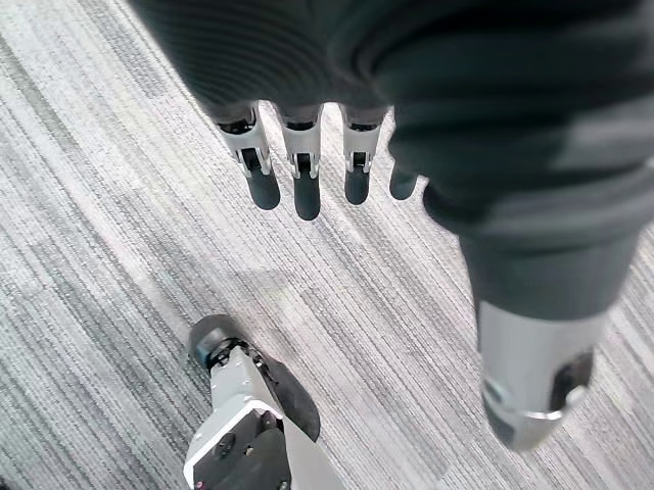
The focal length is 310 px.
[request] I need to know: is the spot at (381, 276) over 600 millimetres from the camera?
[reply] No.
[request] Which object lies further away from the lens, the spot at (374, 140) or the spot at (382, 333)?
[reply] The spot at (382, 333).
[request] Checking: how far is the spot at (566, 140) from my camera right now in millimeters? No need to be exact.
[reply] ~43 millimetres.
